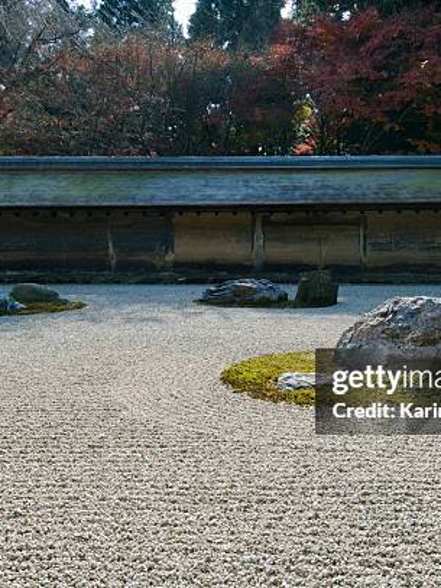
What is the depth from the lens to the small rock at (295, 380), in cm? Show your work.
Opposite edges: (276, 381), (315, 381)
Physical size across the view ≈ 30.5 cm
Apparent size = 315 - 276 = 39 px
Focal length ≈ 710 px
Distance = focal length × physical size / apparent size = 710 × 30.5 / 39 = 555.3 cm
